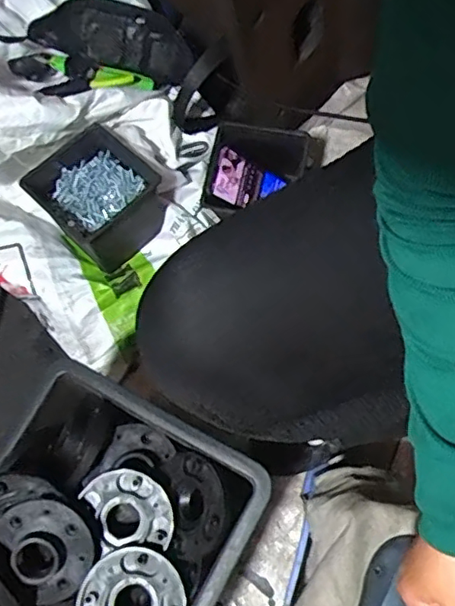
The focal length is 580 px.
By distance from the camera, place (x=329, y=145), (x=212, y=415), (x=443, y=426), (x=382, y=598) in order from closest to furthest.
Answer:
1. (x=443, y=426)
2. (x=212, y=415)
3. (x=382, y=598)
4. (x=329, y=145)

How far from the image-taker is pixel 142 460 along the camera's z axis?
0.595m

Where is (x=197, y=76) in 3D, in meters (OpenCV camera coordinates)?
(-0.039, -0.289, 0.737)

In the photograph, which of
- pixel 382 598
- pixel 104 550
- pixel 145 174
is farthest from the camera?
pixel 145 174

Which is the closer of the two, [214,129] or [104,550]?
[104,550]

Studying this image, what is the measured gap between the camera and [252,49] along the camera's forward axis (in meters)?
0.743

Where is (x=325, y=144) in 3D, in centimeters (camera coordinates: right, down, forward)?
(15.4, -25.0, 90.0)

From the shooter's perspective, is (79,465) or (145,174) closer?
(79,465)

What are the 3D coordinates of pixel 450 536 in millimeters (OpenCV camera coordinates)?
(147, 154, 375)

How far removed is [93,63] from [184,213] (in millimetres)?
221

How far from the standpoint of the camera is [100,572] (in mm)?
540

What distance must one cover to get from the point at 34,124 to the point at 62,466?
396 millimetres

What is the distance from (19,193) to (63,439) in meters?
0.385

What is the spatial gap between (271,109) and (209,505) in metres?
0.573

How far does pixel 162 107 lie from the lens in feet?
2.594

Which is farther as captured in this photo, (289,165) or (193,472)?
(289,165)

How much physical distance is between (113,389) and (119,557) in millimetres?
158

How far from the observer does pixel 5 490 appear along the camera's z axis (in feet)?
1.811

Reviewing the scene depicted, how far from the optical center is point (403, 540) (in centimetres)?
50.4

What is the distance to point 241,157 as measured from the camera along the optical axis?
0.792 meters

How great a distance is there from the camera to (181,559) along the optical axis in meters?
0.560

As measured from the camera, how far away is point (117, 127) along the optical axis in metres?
0.774

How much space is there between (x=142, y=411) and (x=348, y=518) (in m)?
0.219
